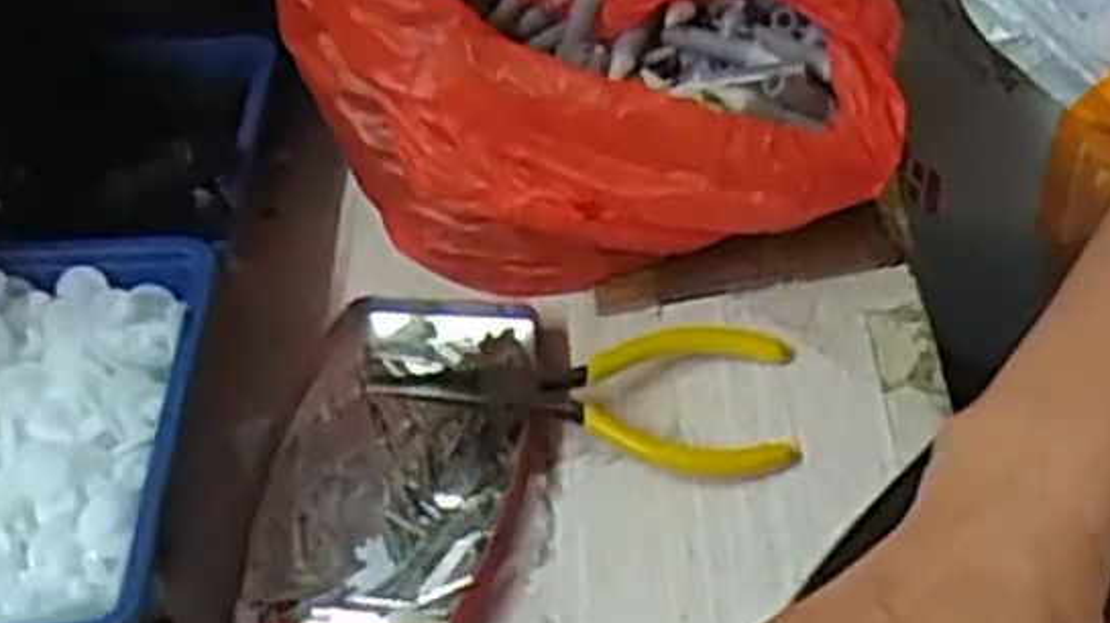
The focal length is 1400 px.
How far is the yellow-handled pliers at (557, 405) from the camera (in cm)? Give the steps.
Edge pixels: (378, 366), (785, 364)
True size parallel to the image plane ≈ 12.8 cm
Size in pixels = √((785 - 378)² + (366 - 364)²) = 407 px
Depth = focal length × true size / size in pixels = 1400 × 12.8 / 407 = 44.0 cm
